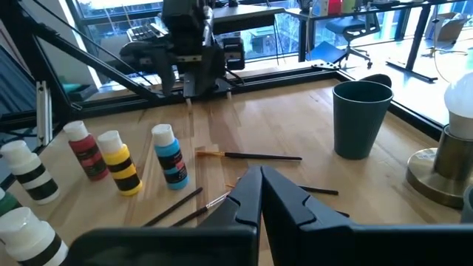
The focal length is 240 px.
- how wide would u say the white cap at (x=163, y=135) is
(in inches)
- 1.0 inches
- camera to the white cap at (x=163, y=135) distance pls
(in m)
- 0.315 metres
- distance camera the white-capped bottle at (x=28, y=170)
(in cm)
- 32.9 centimetres
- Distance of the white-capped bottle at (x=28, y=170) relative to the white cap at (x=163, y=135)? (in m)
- 0.200 metres
